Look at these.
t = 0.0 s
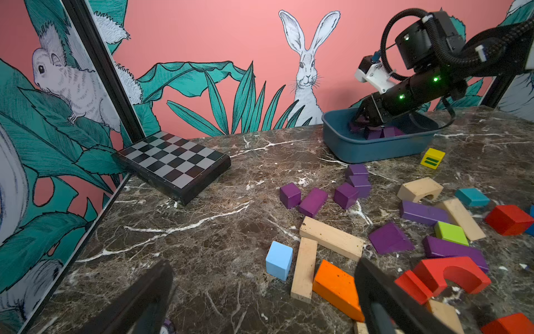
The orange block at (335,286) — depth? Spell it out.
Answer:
Two hundred fifteen millimetres.
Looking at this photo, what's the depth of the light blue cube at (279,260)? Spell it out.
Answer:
Two hundred forty-one millimetres.
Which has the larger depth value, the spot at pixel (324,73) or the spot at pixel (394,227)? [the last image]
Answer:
The spot at pixel (324,73).
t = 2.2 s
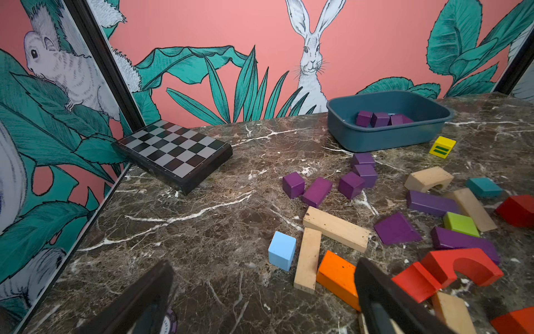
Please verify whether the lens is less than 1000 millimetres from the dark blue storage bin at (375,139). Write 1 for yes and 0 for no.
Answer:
1
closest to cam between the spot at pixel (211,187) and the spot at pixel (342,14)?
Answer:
The spot at pixel (211,187).
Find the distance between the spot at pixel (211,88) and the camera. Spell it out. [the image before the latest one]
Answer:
Five hundred fifty-one millimetres.
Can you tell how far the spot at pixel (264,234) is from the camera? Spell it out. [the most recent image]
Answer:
Two hundred eighty-eight millimetres.
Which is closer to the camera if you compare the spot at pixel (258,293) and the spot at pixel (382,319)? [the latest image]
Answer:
The spot at pixel (382,319).
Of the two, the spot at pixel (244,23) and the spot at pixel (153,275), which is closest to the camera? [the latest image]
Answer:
The spot at pixel (153,275).
